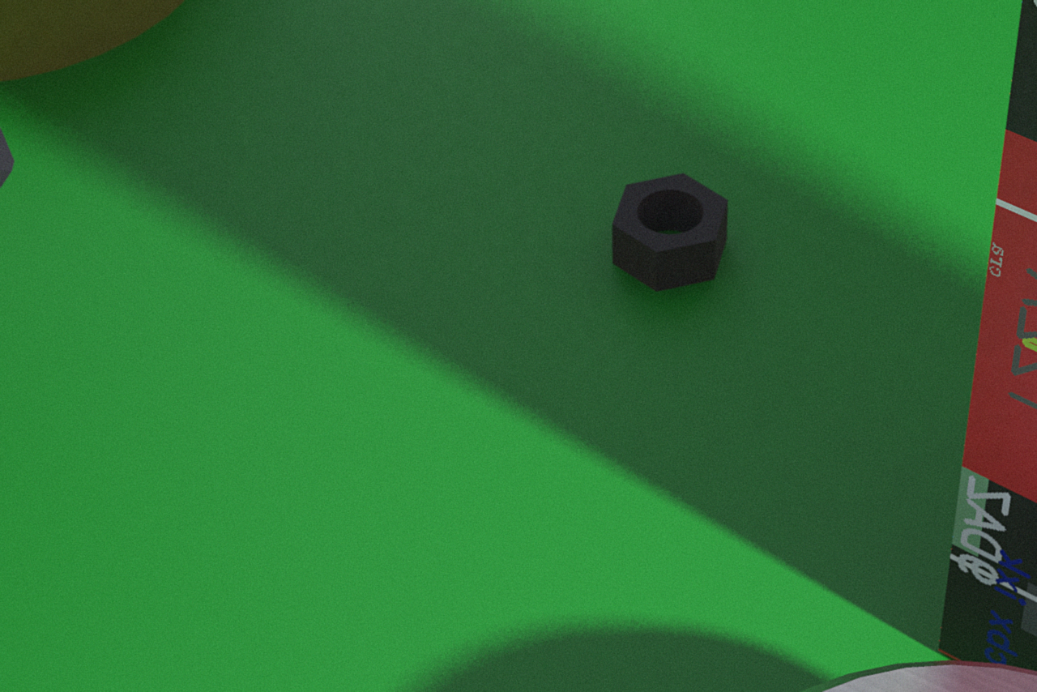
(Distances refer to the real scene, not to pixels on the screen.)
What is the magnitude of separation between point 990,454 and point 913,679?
35mm

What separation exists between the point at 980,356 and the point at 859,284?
0.359 ft

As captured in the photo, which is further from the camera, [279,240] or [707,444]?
[279,240]

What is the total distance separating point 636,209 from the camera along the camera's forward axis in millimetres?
476

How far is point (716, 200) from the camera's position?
0.477 metres

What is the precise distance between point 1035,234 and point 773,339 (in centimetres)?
12.3

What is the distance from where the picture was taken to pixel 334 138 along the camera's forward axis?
509 mm

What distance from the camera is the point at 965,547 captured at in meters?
0.393

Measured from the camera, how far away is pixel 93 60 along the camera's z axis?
52.9 centimetres

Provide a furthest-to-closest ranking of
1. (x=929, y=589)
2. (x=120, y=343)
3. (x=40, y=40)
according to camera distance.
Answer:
(x=40, y=40)
(x=120, y=343)
(x=929, y=589)

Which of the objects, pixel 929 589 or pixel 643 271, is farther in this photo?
pixel 643 271

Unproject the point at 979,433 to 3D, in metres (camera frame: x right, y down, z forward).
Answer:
(0.067, 0.013, 0.376)

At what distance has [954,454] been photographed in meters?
0.444

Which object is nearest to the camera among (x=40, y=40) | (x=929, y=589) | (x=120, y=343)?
(x=929, y=589)

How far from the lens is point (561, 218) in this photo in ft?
1.608

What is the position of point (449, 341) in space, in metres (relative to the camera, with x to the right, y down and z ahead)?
(-0.012, -0.001, 0.467)

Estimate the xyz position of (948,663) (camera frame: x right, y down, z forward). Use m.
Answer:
(0.061, 0.045, 0.370)

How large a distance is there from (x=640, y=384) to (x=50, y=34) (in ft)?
0.486

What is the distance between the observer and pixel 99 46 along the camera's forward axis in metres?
0.528

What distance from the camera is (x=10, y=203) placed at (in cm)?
49.8

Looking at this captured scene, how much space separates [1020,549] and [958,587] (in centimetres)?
1.8

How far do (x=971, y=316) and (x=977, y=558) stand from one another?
84 mm
